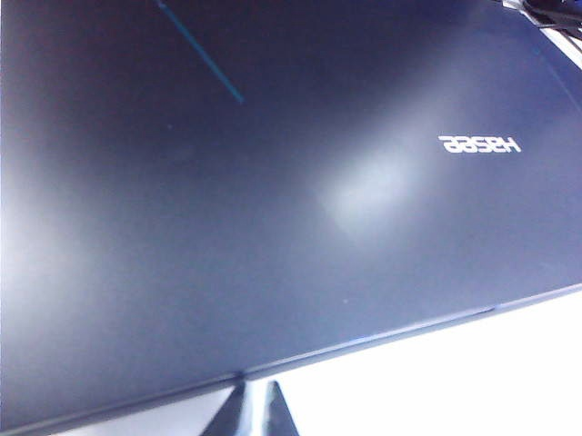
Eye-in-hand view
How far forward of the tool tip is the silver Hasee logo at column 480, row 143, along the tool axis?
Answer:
Approx. 12.1 cm
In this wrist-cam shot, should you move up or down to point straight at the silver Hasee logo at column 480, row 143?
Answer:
Up
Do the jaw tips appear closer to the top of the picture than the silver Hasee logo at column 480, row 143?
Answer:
No
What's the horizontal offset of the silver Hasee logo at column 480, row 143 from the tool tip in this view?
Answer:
Right by 9.2 cm
